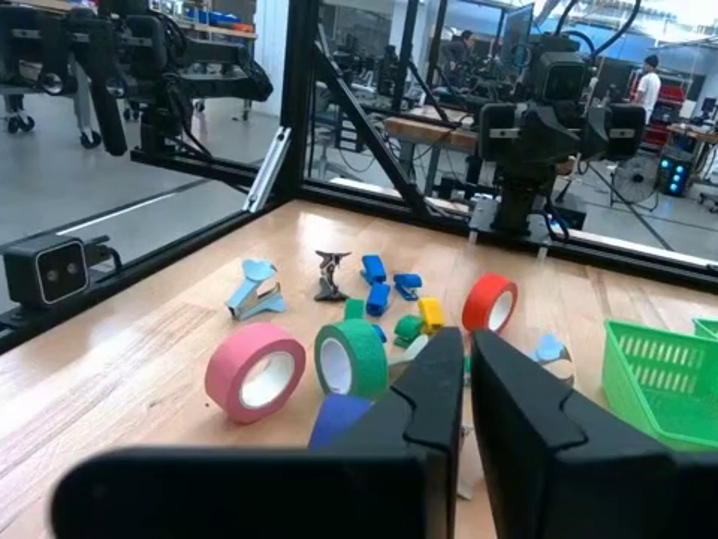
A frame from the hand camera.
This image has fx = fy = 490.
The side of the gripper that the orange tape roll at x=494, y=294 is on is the right.
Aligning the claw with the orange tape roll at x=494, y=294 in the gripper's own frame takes 5.3 cm to the right and 12.3 cm down.
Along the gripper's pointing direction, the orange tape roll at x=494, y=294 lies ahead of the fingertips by 31.7 cm.
